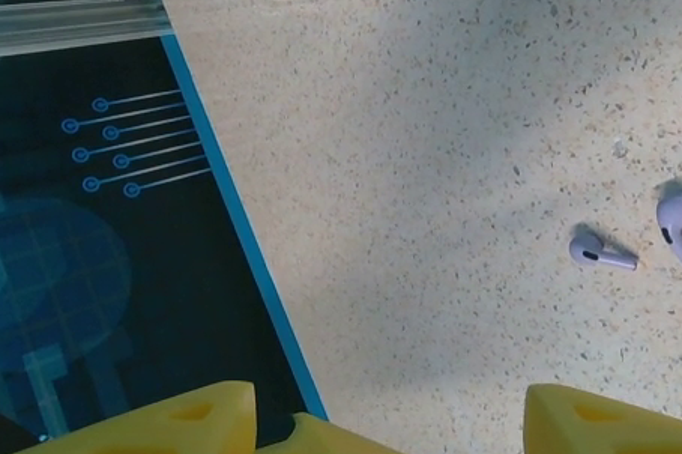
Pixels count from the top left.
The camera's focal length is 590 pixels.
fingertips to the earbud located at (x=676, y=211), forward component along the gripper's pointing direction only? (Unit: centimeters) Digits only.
14.4

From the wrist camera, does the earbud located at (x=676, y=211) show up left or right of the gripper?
right

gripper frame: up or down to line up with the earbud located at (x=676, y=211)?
down

